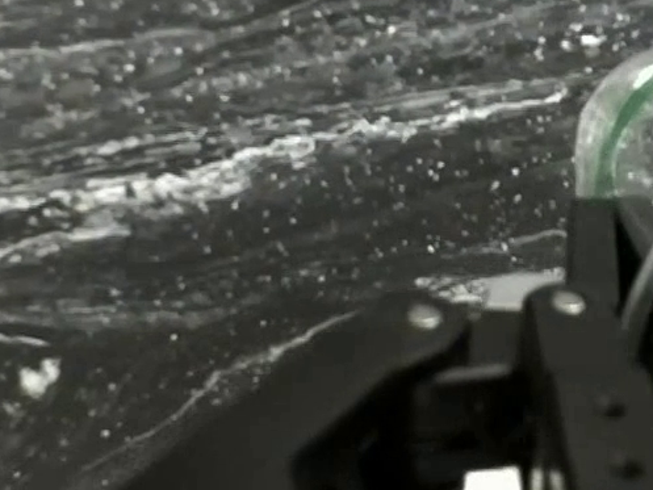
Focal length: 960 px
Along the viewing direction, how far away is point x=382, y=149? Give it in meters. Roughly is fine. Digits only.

0.22

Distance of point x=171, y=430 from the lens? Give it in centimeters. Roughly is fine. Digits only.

26

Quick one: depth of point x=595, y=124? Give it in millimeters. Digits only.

217

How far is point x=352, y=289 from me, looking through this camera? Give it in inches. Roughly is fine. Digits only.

10

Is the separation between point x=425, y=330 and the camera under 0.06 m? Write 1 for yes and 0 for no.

0

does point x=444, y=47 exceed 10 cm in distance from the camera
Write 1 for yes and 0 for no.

1

